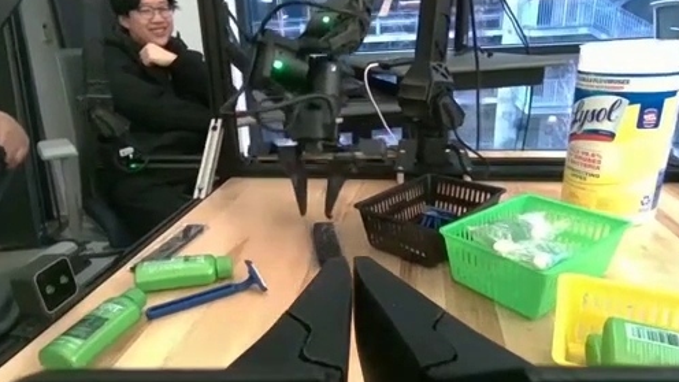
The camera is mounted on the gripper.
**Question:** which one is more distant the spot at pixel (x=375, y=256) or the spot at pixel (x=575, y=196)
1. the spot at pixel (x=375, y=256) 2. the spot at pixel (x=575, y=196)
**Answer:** 2

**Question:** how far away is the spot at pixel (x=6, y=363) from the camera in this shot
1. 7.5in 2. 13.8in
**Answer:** 2

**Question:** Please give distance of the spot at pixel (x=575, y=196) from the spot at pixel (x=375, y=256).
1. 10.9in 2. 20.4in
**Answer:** 1

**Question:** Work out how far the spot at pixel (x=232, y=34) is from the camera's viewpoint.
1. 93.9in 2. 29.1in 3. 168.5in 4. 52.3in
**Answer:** 2

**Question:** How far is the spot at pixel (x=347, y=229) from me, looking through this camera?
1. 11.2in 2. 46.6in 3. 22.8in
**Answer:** 3

